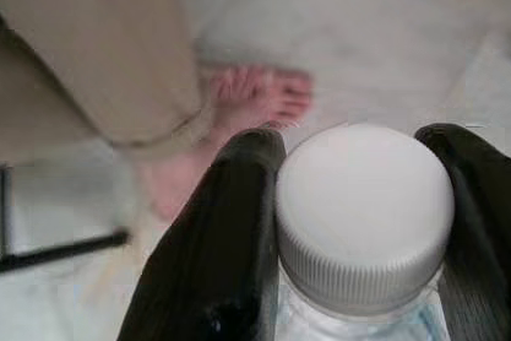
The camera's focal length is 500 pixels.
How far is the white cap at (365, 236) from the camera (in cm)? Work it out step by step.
Actual size ≈ 3.2 cm
Edge pixels: (365, 124), (365, 314)
Size in the image = 314 - 124 = 190 px
Distance from the camera = focal length · actual size / size in the image = 500 · 3.2 / 190 = 8.4 cm
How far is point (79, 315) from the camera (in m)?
0.761
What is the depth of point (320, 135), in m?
0.090
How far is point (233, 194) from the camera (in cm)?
7.2
